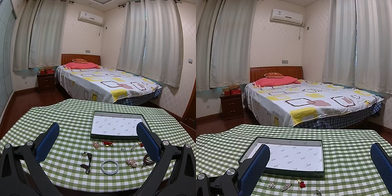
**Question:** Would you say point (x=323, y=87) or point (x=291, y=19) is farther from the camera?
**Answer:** point (x=291, y=19)

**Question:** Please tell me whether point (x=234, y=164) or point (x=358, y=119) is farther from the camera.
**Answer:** point (x=358, y=119)

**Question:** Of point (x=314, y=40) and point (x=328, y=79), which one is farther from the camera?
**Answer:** point (x=314, y=40)

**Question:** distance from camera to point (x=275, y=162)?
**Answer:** 1.5 feet

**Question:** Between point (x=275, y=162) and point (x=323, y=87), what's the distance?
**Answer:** 5.8 feet

